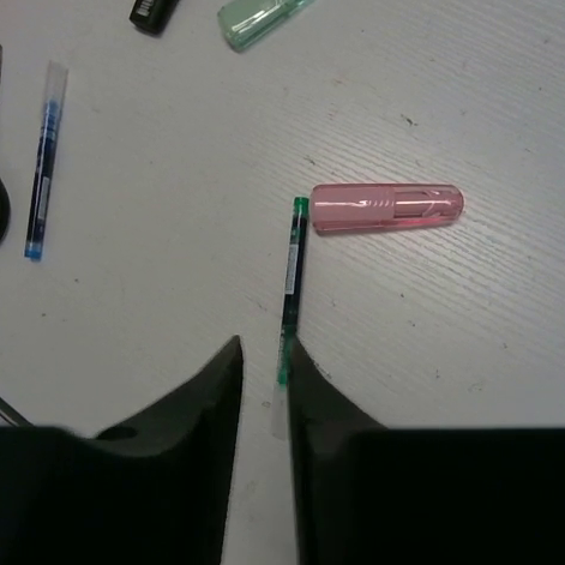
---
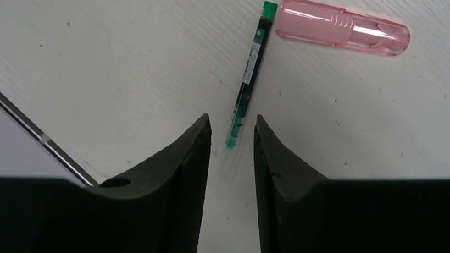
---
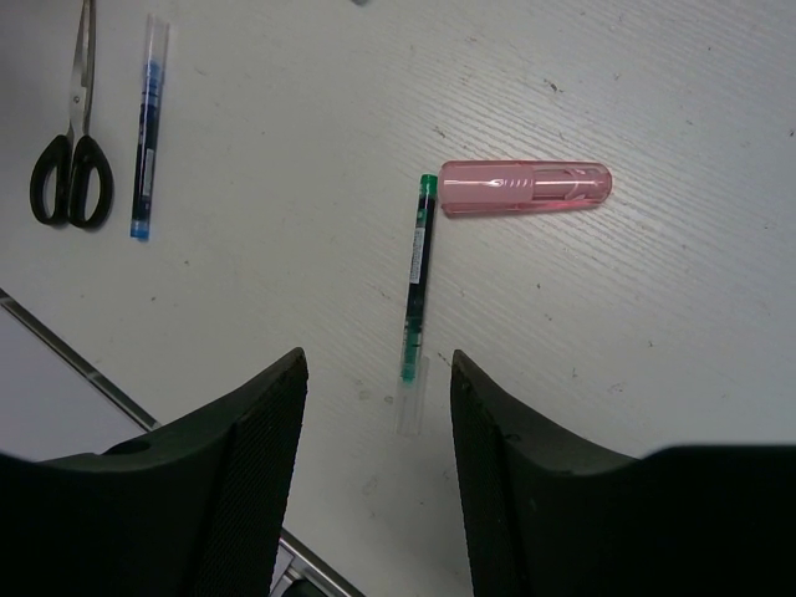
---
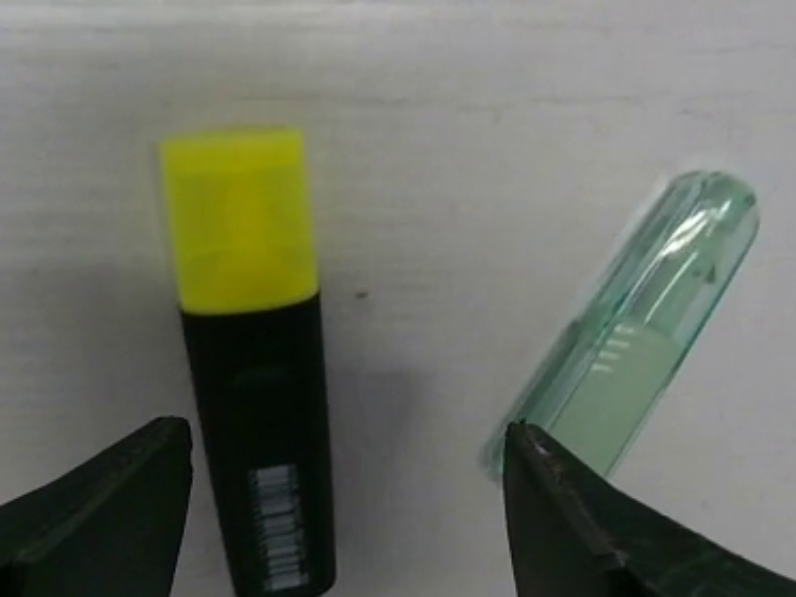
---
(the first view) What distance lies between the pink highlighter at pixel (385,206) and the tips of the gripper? About 146 millimeters from the pink highlighter at pixel (385,206).
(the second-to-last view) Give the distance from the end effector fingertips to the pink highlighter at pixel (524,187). That's about 140 millimeters.
